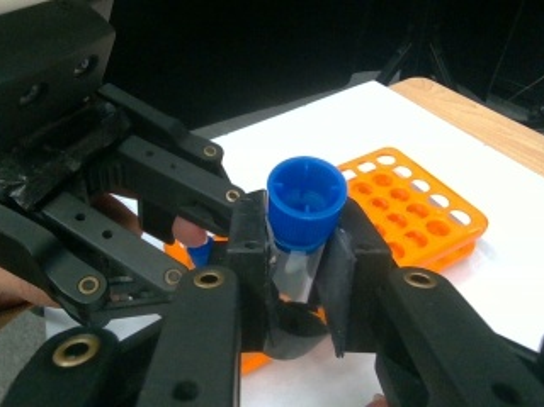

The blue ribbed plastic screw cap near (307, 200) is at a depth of 8.9 cm.
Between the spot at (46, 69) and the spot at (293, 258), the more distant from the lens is the spot at (46, 69).
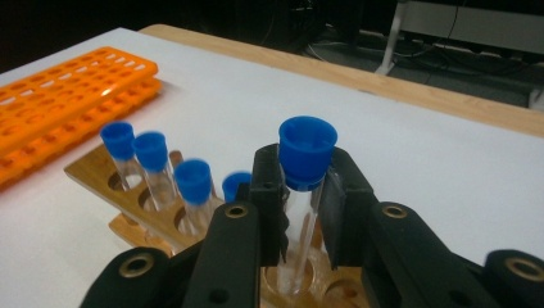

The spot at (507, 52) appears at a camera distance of 165.9 cm.
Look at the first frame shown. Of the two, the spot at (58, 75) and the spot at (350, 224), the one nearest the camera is the spot at (350, 224).
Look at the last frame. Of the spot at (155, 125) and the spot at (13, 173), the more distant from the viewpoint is the spot at (155, 125).
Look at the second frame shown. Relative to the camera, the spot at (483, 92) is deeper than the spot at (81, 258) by 126.4 cm.
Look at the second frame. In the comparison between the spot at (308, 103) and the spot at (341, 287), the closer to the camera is the spot at (341, 287).
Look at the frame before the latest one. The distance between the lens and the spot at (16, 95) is 10.9 cm.
